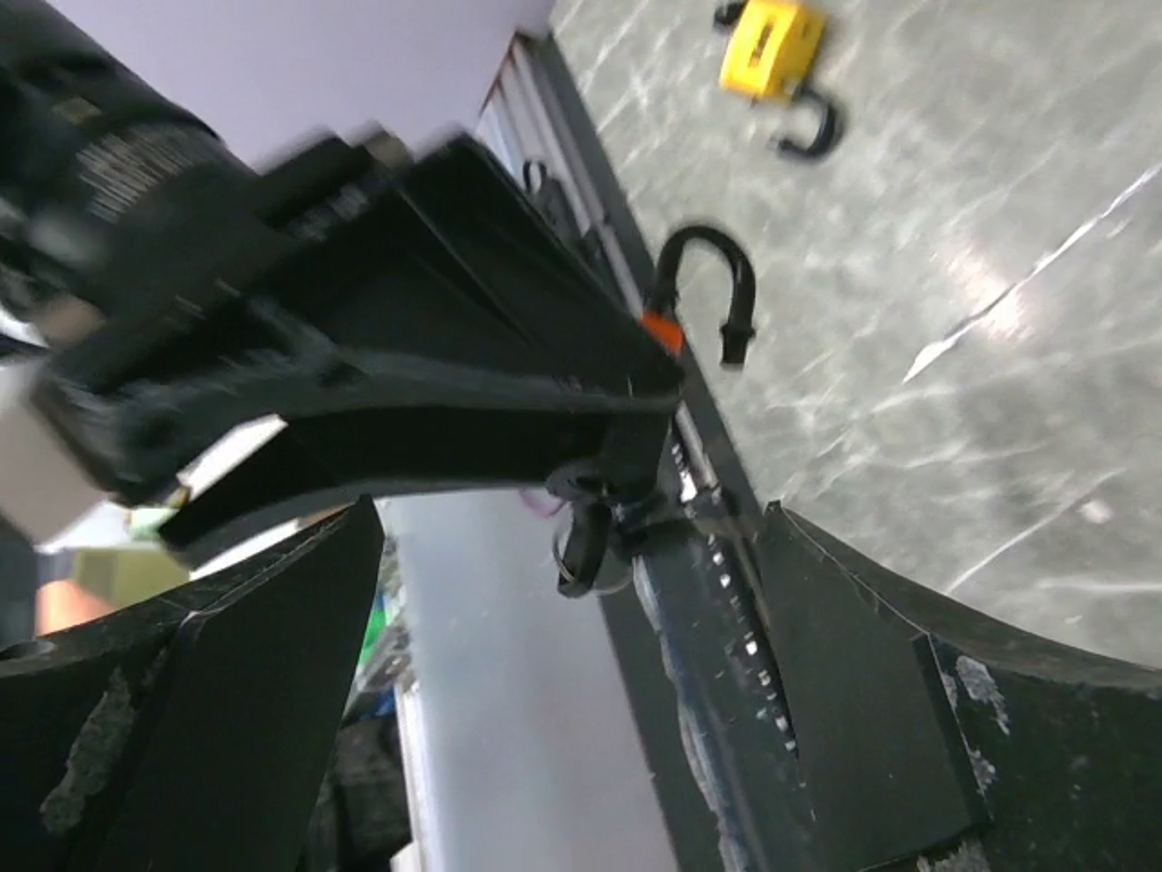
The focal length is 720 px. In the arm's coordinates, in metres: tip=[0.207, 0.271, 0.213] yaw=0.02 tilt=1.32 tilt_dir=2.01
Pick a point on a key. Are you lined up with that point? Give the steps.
Key: at (590, 536)
Where the gripper would land if lowered vertically: (1052, 546)
Offset right in the image ≈ -0.017 m
Offset up in the image ≈ -0.002 m
Image right, in the arm's axes = (cos(yaw), sin(yaw)) = (cos(0.02), sin(0.02)) = (1.000, 0.020)
Image up, in the arm's axes = (-sin(yaw), cos(yaw)) = (-0.020, 1.000)
Move = offset right × image right + offset up × image up = -0.017 × (1.000, 0.020) + (-0.002) × (-0.020, 1.000) = (-0.017, -0.002) m
New position = tip + move = (0.207, 0.271) + (-0.017, -0.002) = (0.190, 0.269) m
Length of the move = √((-0.017)² + (-0.002)²) = 0.017 m
Lined up (within 0.02 m)? 0.017 < 0.02, so yes
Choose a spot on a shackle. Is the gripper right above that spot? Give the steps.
Shackle: at (705, 291)
Where the gripper would land if lowered vertically: (1052, 546)
Offset right in the image ≈ -0.175 m
Offset up in the image ≈ 0.158 m
Image right, in the arm's axes = (cos(yaw), sin(yaw)) = (cos(0.02), sin(0.02)) = (1.000, 0.020)
Image up, in the arm's axes = (-sin(yaw), cos(yaw)) = (-0.020, 1.000)
Move = offset right × image right + offset up × image up = -0.175 × (1.000, 0.020) + 0.158 × (-0.020, 1.000) = (-0.178, 0.154) m
New position = tip + move = (0.207, 0.271) + (-0.178, 0.154) = (0.029, 0.425) m
Length of the move = √((-0.178)² + 0.154²) = 0.235 m
Lined up (within 0.02 m)? 0.235 ≥ 0.02, so no
